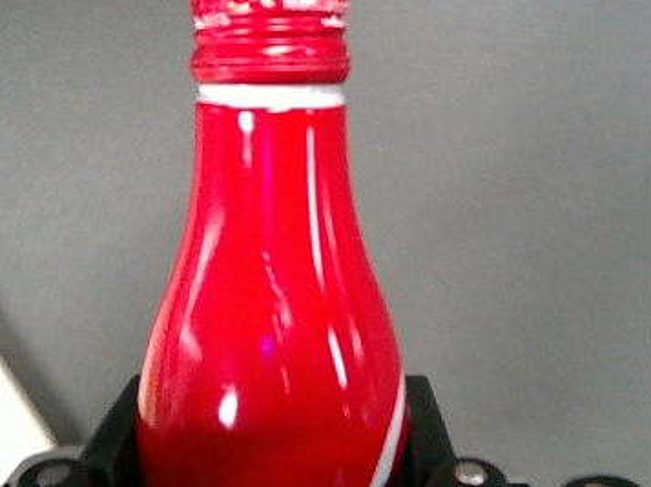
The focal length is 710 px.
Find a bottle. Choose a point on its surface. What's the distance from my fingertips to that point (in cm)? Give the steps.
Where the fingertips would meet: at (270, 410), depth ≈ 15.5 cm
Bottle: at (272, 422), depth ≈ 11.3 cm
Ahead = object depth - fingertip depth = 11.3 - 15.5 = -4.2 cm
Right of the fingertips ≈ 0.3 cm
Down from the fingertips ≈ -1.3 cm
Total distance = sqrt(ahead^2 + right^2 + down^2) = sqrt((-4.2)^2 + 0.3^2 + (-1.3)^2) = 4.4 cm
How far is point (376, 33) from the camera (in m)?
0.298
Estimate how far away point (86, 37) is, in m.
0.295
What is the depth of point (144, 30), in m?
0.296
